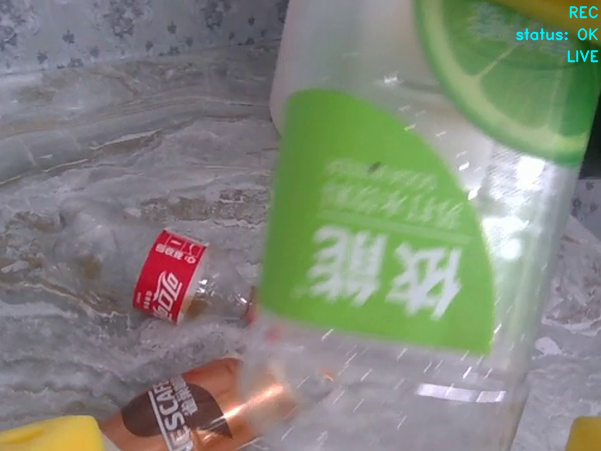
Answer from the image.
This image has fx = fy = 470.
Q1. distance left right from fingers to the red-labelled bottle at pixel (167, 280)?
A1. 4.2 inches left

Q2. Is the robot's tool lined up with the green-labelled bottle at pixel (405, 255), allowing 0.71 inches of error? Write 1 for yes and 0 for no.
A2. 0

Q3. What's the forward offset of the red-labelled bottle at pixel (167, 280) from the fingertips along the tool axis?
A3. 7.8 inches

